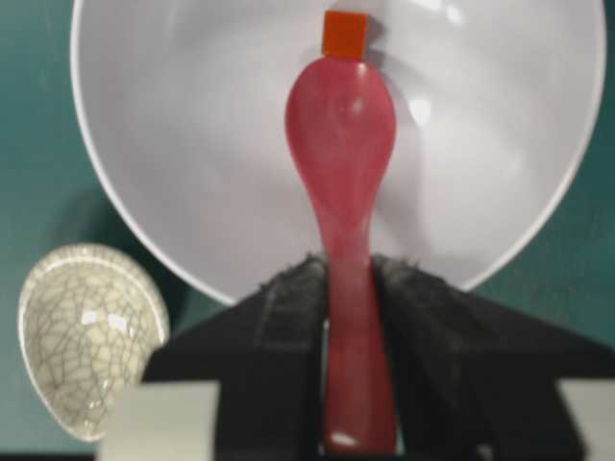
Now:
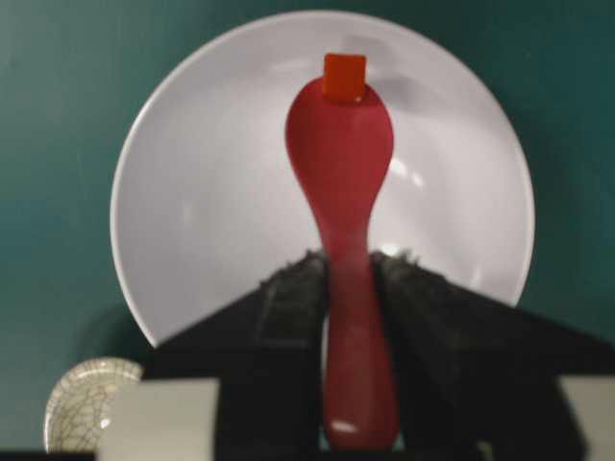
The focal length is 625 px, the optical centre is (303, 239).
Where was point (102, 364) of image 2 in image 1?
[79, 251]
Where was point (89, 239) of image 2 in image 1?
[60, 107]
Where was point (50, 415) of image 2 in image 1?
[24, 308]
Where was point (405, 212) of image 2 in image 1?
[439, 70]
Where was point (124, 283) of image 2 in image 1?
[91, 149]
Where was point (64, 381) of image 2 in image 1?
[38, 271]
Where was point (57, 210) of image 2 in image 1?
[19, 71]
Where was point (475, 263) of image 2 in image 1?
[524, 130]
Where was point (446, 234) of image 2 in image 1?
[488, 96]
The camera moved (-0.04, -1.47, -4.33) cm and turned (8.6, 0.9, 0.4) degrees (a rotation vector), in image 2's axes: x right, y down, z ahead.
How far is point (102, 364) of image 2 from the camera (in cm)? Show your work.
In image 1: (79, 251)
Lens distortion: small
Corrected for the turn = (79, 251) rotated by (-8.6, -0.9, -0.4) degrees = (65, 348)
Disparity in x = 65 − 102 = -37 px
Pixels from centre = 65 − 303 = -238 px
Depth = (focal length × move right − pixels from centre × move ahead) / disparity = (625 × (-0.04) − (-238) × (-4.33)) / (-37) = (-25 − 1030.54) / (-37) = -1055.54 / (-37) = 28.5 cm
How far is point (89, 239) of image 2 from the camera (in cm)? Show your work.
In image 1: (60, 107)
Lens distortion: small
Corrected for the turn = (60, 107) rotated by (-8.6, -0.9, -0.4) degrees = (53, 204)
Disparity in x = 53 − 89 = -36 px
Pixels from centre = 53 − 303 = -250 px
Depth = (focal length × move right − pixels from centre × move ahead) / disparity = (625 × (-0.04) − (-250) × (-4.33)) / (-36) = (-25 − 1082.5) / (-36) = -1107.5 / (-36) = 30.8 cm
